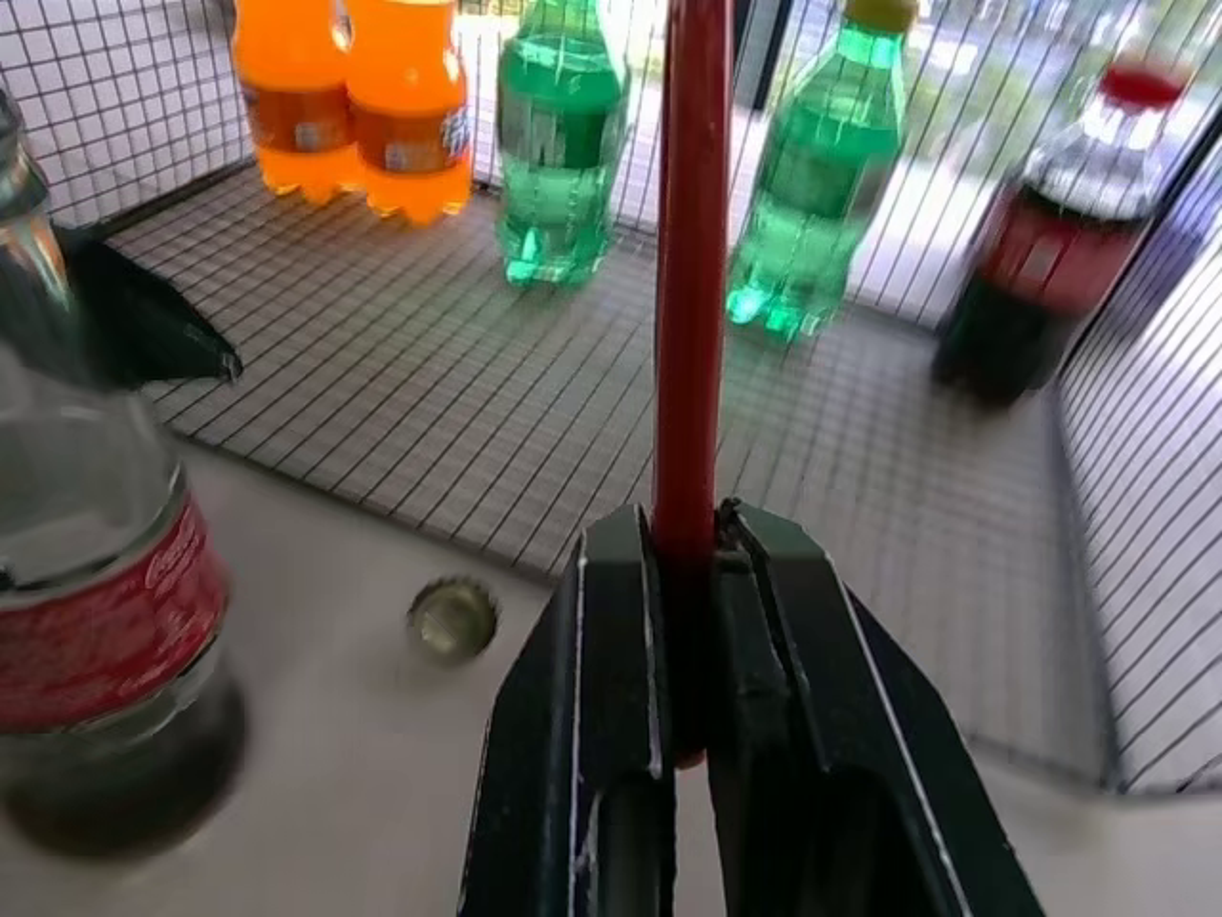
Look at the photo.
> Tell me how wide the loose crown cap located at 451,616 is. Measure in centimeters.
2.9 cm.
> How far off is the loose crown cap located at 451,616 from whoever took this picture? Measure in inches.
9.5 in.
